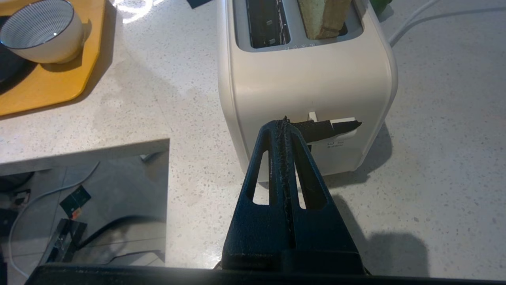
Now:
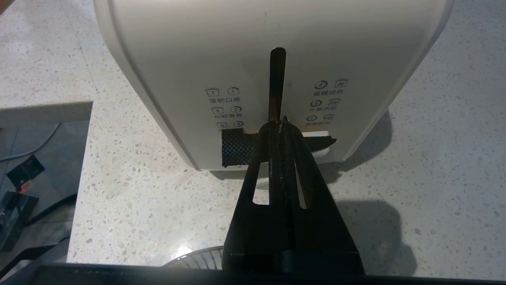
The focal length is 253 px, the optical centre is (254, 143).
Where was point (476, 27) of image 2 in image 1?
[453, 62]
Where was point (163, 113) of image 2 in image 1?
[247, 146]
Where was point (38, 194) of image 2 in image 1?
[86, 220]
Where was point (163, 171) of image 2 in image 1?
[226, 185]
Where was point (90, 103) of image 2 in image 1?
[167, 139]
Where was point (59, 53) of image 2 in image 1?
[142, 105]
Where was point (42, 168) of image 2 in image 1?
[89, 197]
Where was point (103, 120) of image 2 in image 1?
[179, 151]
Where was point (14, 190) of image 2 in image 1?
[66, 217]
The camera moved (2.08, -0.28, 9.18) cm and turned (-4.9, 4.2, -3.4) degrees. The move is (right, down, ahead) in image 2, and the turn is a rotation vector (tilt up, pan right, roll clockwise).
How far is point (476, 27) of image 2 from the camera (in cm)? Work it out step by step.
In image 1: (453, 62)
Lens distortion: small
Corrected for the turn = (453, 62) rotated by (4.9, -4.2, 3.4) degrees = (435, 54)
Shift in x = 435 - 476 = -41 px
Pixels from centre = 435 - 254 = 181 px
Depth = (focal length * move right - pixels from centre * move ahead) / shift = (253 * 2.08 - 181 * 9.18) / (-41) = (526.24 - 1661.58) / (-41) = -1135.34 / (-41) = 27.7 cm
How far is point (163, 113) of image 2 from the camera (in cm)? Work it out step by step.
In image 1: (247, 146)
Lens distortion: small
Corrected for the turn = (247, 146) rotated by (4.9, -4.2, 3.4) degrees = (229, 123)
Shift in x = 229 - 163 = 66 px
Pixels from centre = 229 - 254 = -25 px
Depth = (focal length * move right - pixels from centre * move ahead) / shift = (253 * 2.08 - (-25) * 9.18) / 66 = (526.24 - (-229.5)) / 66 = 755.74 / 66 = 11.5 cm
